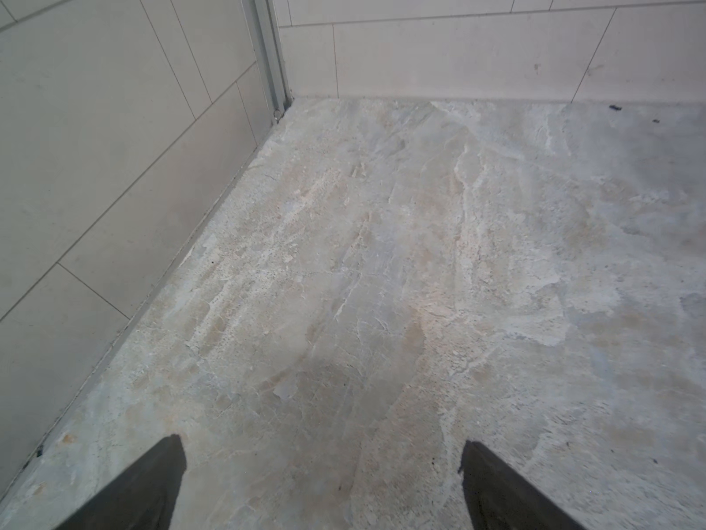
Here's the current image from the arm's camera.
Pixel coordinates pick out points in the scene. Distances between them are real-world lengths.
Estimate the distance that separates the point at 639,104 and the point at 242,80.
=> 46.8 cm
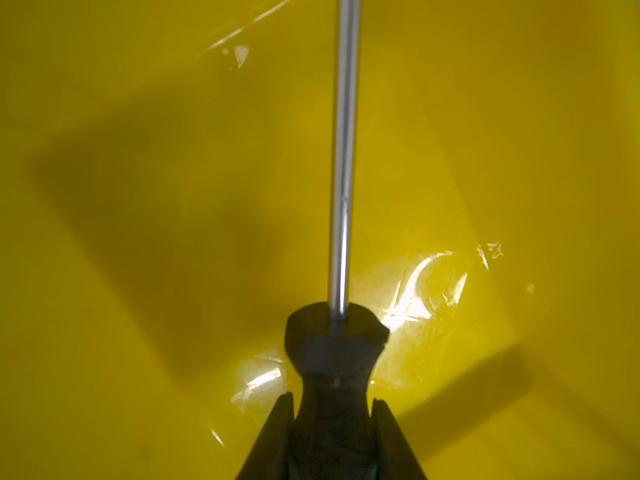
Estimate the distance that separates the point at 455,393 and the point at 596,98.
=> 13.4 cm
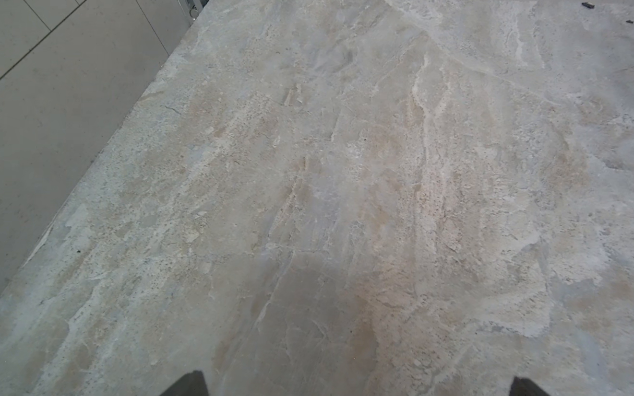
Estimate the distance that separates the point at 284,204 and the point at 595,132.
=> 22.0 cm
